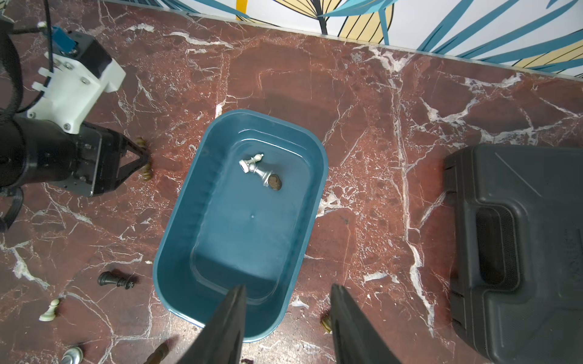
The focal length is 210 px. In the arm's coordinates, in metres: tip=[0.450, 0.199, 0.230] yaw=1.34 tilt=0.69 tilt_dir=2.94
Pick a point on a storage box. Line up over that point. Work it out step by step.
Storage box: pixel (179, 214)
Spot straight below the gripper: (289, 250)
Error right in the image: about -0.142 m
Error up in the image: about 0.044 m
Image right, in the arm's axes = (cos(yaw), sin(yaw)) = (cos(1.34), sin(1.34)) = (0.229, 0.973)
Image up, in the arm's axes = (-sin(yaw), cos(yaw)) = (-0.973, 0.229)
Move = error right * image right + error up * image up = -0.142 * (0.229, 0.973) + 0.044 * (-0.973, 0.229) = (-0.075, -0.128) m
Target = tip + move = (0.450, 0.199) + (-0.075, -0.128) = (0.375, 0.071) m
Distance to move = sqrt((-0.075)^2 + (-0.128)^2) = 0.148 m
Already lined up (within 0.02 m)? 0.148 >= 0.02, so no
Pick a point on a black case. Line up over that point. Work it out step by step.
Black case: pixel (516, 246)
Spot straight below the gripper: (289, 250)
Error right in the image: about 0.261 m
Error up in the image: about 0.013 m
Image right, in the arm's axes = (cos(yaw), sin(yaw)) = (cos(1.34), sin(1.34)) = (0.229, 0.973)
Image up, in the arm's axes = (-sin(yaw), cos(yaw)) = (-0.973, 0.229)
Move = error right * image right + error up * image up = 0.261 * (0.229, 0.973) + 0.013 * (-0.973, 0.229) = (0.047, 0.257) m
Target = tip + move = (0.450, 0.199) + (0.047, 0.257) = (0.497, 0.456) m
Distance to move = sqrt(0.047^2 + 0.257^2) = 0.261 m
Already lined up (within 0.02 m)? 0.261 >= 0.02, so no
